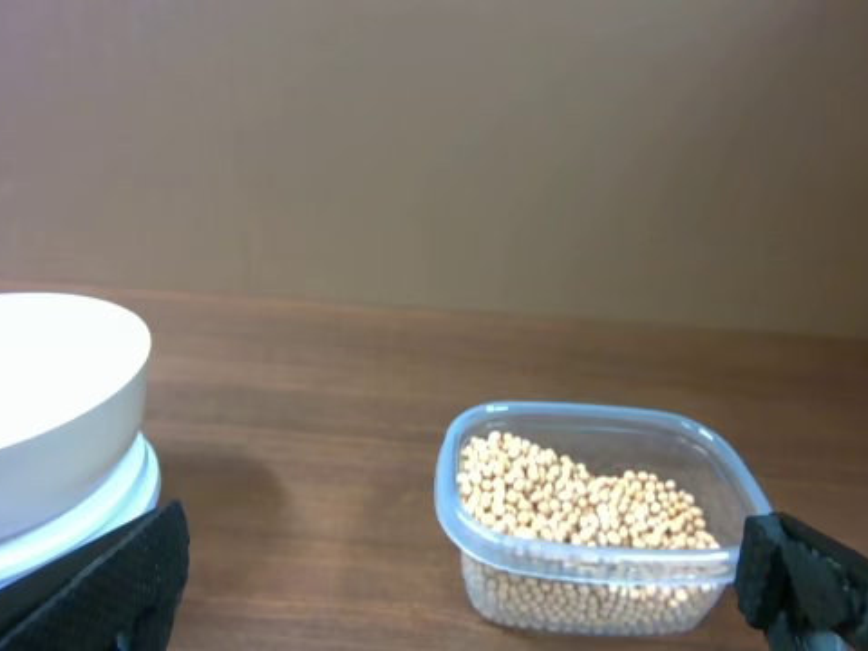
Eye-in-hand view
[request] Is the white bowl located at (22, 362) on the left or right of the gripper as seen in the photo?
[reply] left
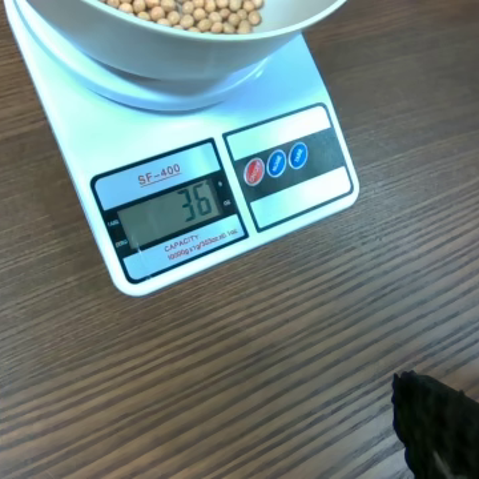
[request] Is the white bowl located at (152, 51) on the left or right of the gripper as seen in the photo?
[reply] left
